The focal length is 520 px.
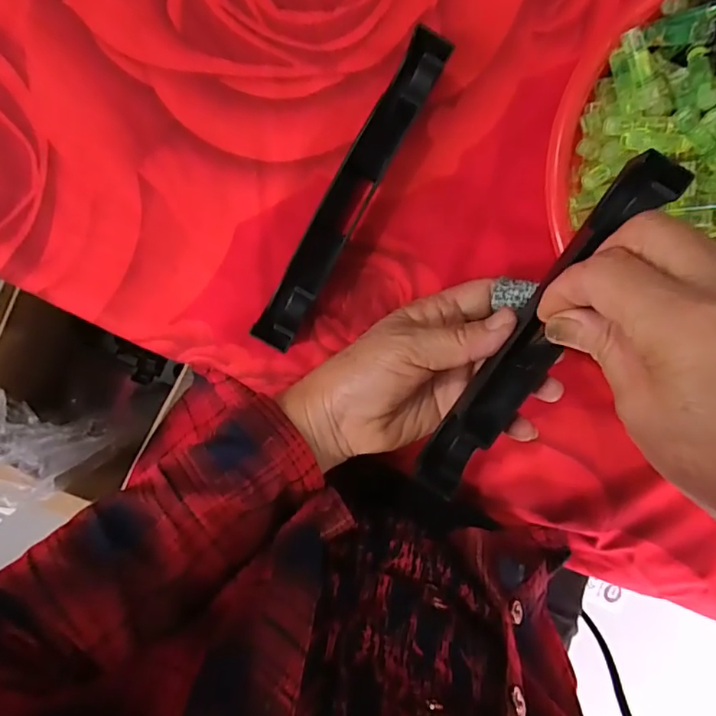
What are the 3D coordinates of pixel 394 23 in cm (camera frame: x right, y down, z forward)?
(2.2, -20.3, 31.8)

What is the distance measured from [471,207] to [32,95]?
0.909 ft

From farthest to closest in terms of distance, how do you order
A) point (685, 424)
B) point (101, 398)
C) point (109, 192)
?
point (101, 398), point (109, 192), point (685, 424)

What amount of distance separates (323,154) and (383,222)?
0.056 meters

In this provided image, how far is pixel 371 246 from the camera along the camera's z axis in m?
0.329

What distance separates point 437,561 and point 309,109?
30.1 cm

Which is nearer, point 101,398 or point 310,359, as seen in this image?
point 310,359

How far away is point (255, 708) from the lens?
18.1cm

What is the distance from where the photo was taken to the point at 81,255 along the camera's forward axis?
1.081 feet

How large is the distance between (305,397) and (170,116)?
19.3 cm

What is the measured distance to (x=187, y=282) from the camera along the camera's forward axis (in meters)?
0.329

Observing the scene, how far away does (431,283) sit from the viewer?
1.094 ft

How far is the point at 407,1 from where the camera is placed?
0.318 m

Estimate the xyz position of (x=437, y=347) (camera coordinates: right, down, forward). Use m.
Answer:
(0.042, -0.005, 0.279)

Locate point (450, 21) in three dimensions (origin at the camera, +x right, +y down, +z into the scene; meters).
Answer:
(0.057, -0.206, 0.321)

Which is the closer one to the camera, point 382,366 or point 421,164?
point 382,366

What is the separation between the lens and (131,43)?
12.46 inches

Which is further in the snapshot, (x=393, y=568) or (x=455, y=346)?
(x=393, y=568)

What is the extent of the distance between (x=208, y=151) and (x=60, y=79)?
0.097 meters

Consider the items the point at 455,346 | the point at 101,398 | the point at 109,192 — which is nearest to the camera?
the point at 455,346

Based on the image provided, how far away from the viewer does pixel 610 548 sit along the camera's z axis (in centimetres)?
36.2

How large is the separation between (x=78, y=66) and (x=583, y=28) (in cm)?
30.8

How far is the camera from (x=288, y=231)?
0.328 m
